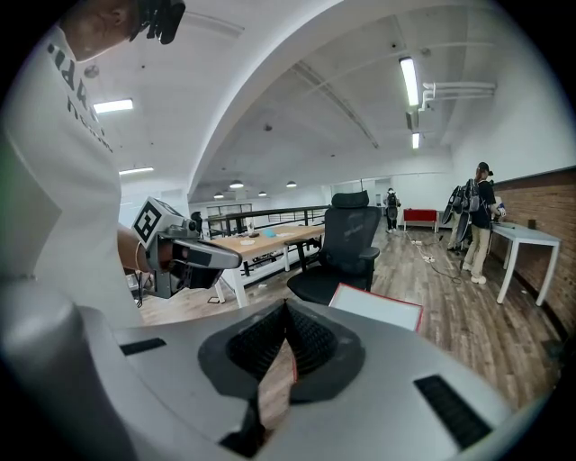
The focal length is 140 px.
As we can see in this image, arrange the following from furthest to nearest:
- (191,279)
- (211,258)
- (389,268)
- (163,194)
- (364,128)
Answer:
(163,194) > (364,128) > (389,268) > (191,279) > (211,258)

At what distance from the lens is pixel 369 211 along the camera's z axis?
3.371 ft

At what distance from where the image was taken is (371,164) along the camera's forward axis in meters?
4.763

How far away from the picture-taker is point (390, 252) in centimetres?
241.6

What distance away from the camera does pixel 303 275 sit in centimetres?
108.5

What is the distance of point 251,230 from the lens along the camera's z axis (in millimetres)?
1521

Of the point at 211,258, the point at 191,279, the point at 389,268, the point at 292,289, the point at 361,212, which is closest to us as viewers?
the point at 211,258

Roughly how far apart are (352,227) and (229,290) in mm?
1689

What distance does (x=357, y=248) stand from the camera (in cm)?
104.5

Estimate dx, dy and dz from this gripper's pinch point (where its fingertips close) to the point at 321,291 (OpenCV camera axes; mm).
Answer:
(238, 327, 735)

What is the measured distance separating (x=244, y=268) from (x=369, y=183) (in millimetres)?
5964

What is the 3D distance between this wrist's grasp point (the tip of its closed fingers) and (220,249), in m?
0.121

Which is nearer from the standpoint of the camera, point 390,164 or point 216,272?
point 216,272

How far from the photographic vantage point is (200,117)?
1.781m

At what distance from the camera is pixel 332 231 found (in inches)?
48.55

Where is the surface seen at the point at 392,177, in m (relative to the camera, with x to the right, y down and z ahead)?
(4.204, -2.201, 4.382)

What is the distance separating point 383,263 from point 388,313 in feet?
6.774

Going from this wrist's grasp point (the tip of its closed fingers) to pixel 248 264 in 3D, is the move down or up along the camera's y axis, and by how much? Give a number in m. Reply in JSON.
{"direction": "down", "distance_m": 0.393}

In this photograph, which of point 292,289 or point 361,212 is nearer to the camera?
point 292,289

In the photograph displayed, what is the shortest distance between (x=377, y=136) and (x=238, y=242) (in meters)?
5.582

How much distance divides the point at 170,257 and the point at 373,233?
1.186 meters

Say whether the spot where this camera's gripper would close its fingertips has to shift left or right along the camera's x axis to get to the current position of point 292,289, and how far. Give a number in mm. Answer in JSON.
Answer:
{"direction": "right", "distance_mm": 46}

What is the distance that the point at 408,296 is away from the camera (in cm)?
112.1

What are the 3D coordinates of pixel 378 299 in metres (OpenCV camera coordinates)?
(0.364, 0.262, 0.451)

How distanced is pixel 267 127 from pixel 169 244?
3470mm

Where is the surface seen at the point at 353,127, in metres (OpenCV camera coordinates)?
(1.986, -3.161, 3.226)
